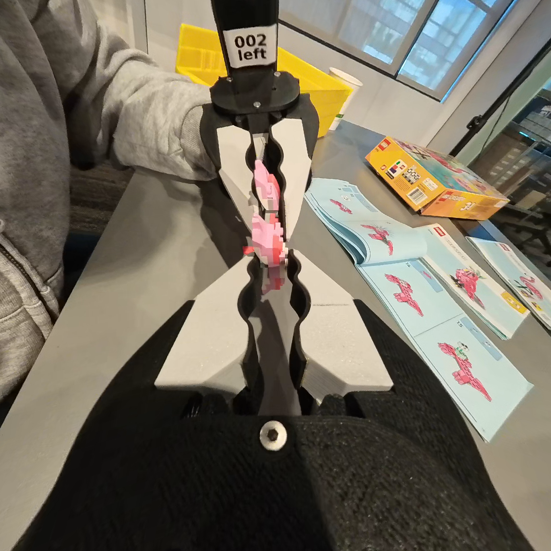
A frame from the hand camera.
<question>I need to know if the surface at x=372, y=126 is closer than 6000 millimetres to the camera.</question>
<answer>Yes.</answer>
<question>Work out how far the lego build at x=267, y=238 is from the camera's viewpoint.</question>
<answer>It's roughly 119 millimetres from the lens.</answer>
<question>I'm wondering how far the lego build at x=267, y=238 is from the table at x=155, y=268.</question>
<answer>Looks like 128 millimetres.</answer>
<question>How far off is the table at x=155, y=268 from whoever took this picture?</question>
<answer>198 millimetres or so.</answer>
<question>Give an estimate of the distance between the surface at x=26, y=416 and the surface at x=473, y=58.</question>
<answer>Close to 3967 millimetres.</answer>
<question>What's the distance to the surface at x=459, y=144 from the camera position?</question>
<answer>805 millimetres from the camera.</answer>
<question>Of the surface at x=178, y=287 and the surface at x=26, y=416, which sits deeper in the scene?</question>
<answer>The more distant is the surface at x=178, y=287.</answer>
<question>What's the camera's distance to the surface at x=473, y=58?</question>
<answer>2427 millimetres or so.</answer>
